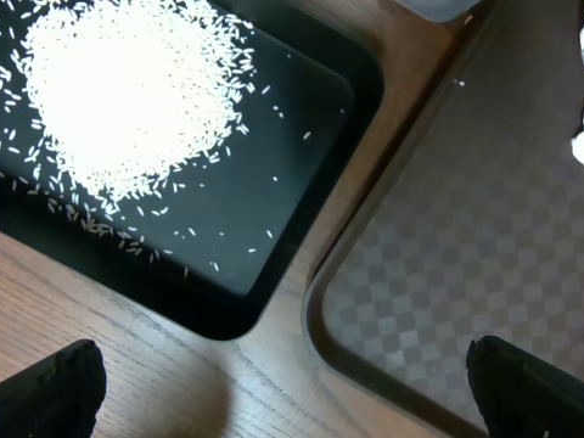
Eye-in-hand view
Straight-line distance, the surface at (361, 420) to the surface at (242, 60)?
10.2 in.

What's the z-distance of the black tray at (309, 90) from the camera?
9.8 in.

What distance is the brown serving tray at (462, 243) from the camera at?
10.3 in.

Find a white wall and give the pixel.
Not in view.

